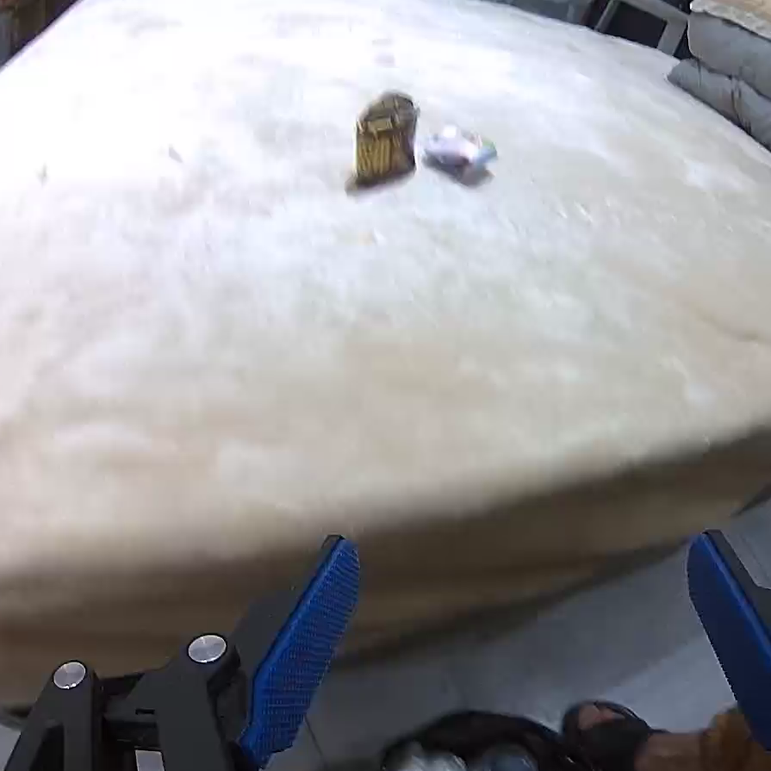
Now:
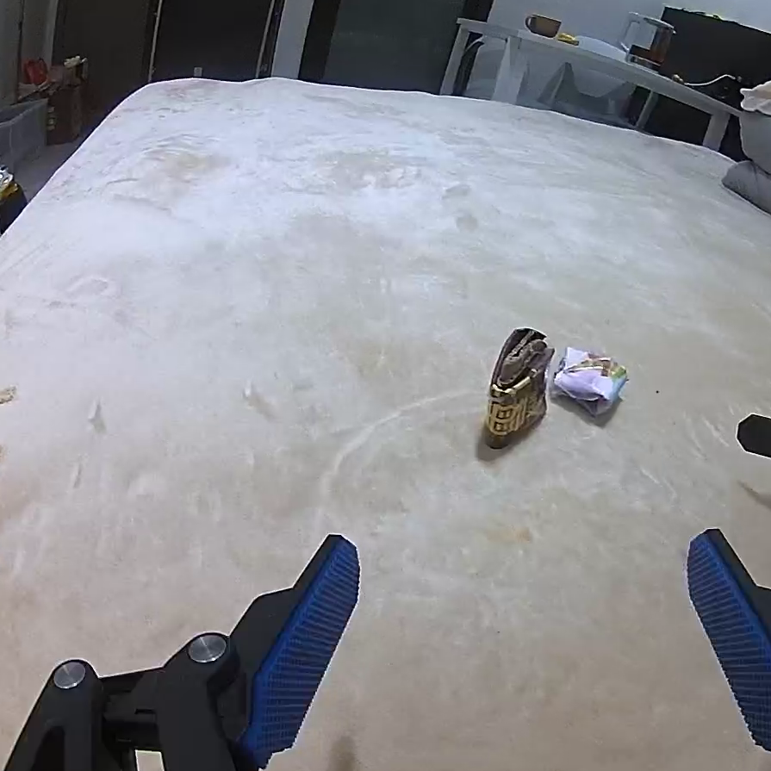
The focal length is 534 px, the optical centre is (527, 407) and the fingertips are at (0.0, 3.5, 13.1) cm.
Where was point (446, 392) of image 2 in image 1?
[329, 150]
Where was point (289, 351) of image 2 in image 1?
[206, 125]
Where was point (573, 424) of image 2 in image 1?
[439, 181]
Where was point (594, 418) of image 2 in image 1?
[461, 180]
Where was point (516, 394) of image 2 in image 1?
[379, 134]
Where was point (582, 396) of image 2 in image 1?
[449, 160]
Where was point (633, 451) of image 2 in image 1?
[493, 205]
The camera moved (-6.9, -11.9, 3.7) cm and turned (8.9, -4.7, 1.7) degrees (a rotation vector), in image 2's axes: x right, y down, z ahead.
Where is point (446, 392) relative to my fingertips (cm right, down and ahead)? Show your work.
Match in image 1: (329, 150)
Lens distortion: too large to triangulate
Depth by eye ≈ 34.1 cm
Right of the camera = (x − centre x) × depth ÷ focal length = (446 − 527) × 34.1 ÷ 534 = -5.2 cm
Down from the camera = (y − centre y) × depth ÷ focal length = (392 − 407) × 34.1 ÷ 534 = -1.0 cm
Offset = (right, down, depth) − fingertips = (-5.2, -1.0, 34.1) − (0.0, 3.5, 13.1) = (-5.2, -4.5, 21.0) cm
Between the fingers? no
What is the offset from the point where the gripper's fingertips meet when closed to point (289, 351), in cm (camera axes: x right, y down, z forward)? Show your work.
Match in image 1: (206, 125)
Lens distortion: too large to triangulate
Depth by eye ≈ 32.4 cm
Right of the camera ≈ -15.6 cm
Down from the camera ≈ -3.7 cm
Offset = (right, down, depth) − fingertips = (-15.6, -3.7, 32.4) − (0.0, 3.5, 13.1) = (-15.6, -7.2, 19.3) cm
Between the fingers? no
